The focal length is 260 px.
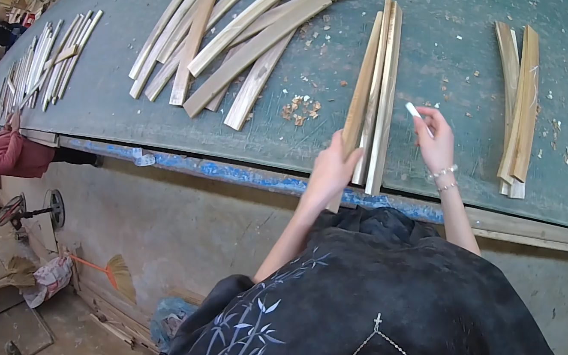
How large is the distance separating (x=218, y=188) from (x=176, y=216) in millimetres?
380

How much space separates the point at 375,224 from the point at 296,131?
0.26 m

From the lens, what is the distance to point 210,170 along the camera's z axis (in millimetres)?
635

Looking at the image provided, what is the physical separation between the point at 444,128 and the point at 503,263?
4.348 ft

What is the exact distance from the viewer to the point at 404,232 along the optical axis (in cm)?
39.6

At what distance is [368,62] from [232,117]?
308mm

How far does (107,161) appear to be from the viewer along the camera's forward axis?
1.76m

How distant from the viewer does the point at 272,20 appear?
52.5cm

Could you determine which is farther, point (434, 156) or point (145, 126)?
point (145, 126)

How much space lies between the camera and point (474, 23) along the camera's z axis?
422 mm

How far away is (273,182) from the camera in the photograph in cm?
59.1

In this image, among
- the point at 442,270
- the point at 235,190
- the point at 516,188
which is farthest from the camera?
the point at 235,190

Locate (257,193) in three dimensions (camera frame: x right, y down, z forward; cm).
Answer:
(-14.4, 8.4, 139.7)

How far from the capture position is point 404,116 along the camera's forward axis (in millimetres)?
493

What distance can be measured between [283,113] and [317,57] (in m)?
0.15

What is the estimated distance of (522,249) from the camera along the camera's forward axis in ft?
3.50

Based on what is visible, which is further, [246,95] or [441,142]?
[246,95]

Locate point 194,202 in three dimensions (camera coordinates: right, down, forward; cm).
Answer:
(-55.1, 14.6, 154.0)

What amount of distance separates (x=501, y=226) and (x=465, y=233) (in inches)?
9.30

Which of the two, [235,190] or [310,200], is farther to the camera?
[235,190]

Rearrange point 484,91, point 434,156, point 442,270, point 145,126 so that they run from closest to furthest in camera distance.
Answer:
point 442,270 < point 434,156 < point 484,91 < point 145,126

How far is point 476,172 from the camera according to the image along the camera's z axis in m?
0.44

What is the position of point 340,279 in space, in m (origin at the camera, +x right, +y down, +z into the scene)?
(0.043, 0.079, 0.189)
